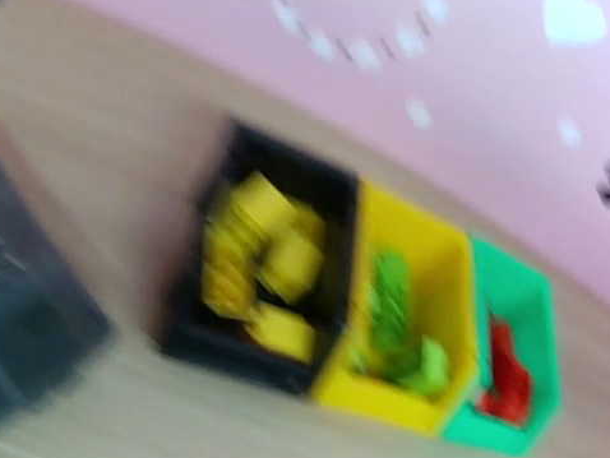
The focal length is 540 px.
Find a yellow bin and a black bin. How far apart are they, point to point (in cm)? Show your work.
Yellow bin: pixel (433, 245), depth ≈ 47.9 cm
Black bin: pixel (206, 339), depth ≈ 35.5 cm
Offset across the image ≈ 20.9 cm
Depth offset = 47.9 - 35.5 = 12.4 cm
Straight-line distance = √(offset across the image² + depth offset²) = √(20.9² + 12.4²) = 24.3 cm
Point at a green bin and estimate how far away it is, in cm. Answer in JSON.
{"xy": [513, 291], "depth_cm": 51.2}
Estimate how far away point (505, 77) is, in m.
0.468
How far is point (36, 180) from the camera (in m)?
0.401
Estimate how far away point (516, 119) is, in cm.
50.6
